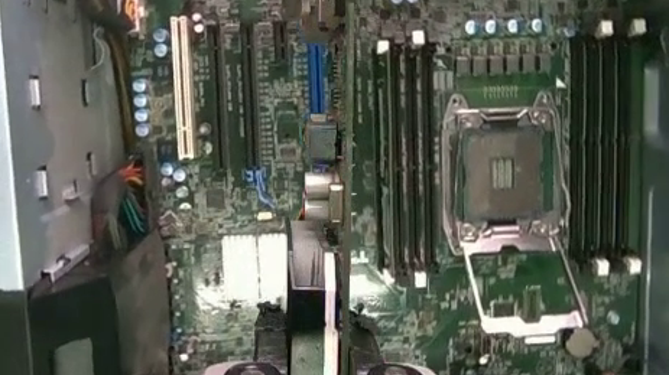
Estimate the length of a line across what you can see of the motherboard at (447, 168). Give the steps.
True size ≈ 30.5 cm
Edge pixels: (159, 207), (637, 143)
Size in pixels = √((637 - 159)² + (207 - 143)²) = 482 px
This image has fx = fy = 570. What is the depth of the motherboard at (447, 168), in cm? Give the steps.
Distance = focal length · true size / size in pixels = 570 · 30.5 / 482 = 36.1 cm
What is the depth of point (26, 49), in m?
0.231
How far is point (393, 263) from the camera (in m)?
0.360
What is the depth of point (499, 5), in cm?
35.0
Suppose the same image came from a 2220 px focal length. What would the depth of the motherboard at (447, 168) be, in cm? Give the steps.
Distance = focal length · true size / size in pixels = 2220 · 30.5 / 482 = 140.5 cm
